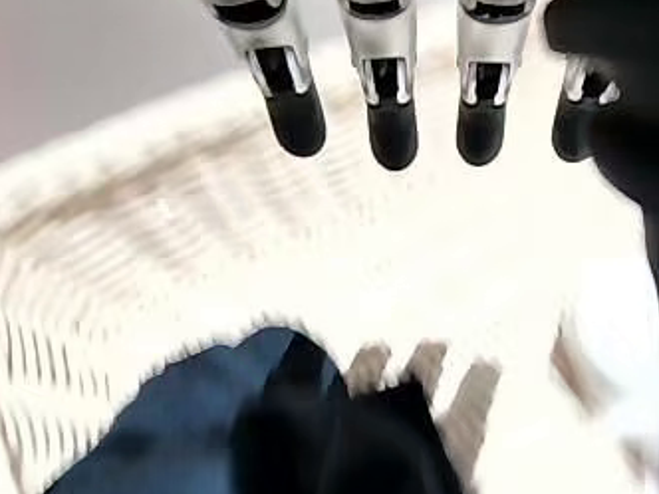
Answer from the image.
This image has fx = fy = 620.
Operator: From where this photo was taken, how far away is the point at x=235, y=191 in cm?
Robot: 27.7
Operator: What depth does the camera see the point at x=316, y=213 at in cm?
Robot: 30.1
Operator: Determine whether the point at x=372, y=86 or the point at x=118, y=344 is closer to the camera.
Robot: point at x=372, y=86
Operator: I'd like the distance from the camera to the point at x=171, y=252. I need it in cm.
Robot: 27.9
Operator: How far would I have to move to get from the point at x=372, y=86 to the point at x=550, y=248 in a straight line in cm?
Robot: 19.6
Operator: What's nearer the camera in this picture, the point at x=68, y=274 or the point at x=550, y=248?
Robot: point at x=68, y=274
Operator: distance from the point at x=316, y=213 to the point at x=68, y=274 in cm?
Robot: 10.8
